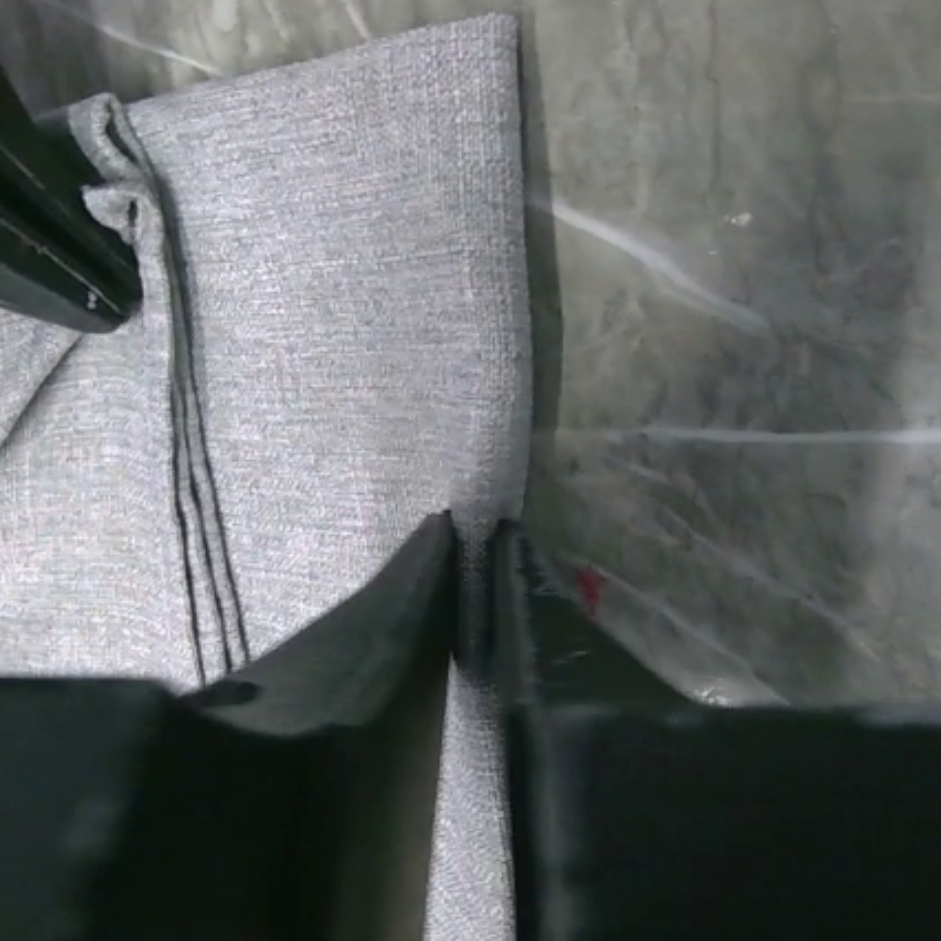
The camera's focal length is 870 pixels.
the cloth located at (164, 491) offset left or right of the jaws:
6.6 centimeters left
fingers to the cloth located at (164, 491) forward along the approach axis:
2.2 centimeters
